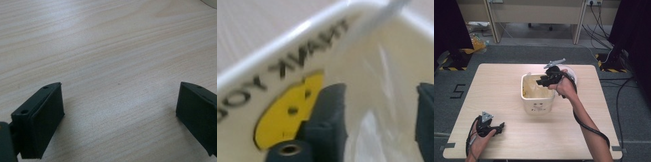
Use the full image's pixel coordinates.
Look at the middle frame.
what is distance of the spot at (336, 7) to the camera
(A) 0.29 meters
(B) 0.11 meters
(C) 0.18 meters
(C)
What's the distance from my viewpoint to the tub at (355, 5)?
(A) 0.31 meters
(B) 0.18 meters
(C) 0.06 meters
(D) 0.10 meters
(B)
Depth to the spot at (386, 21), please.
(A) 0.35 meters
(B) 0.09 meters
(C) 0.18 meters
(C)
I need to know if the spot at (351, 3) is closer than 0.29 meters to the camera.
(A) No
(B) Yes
(B)
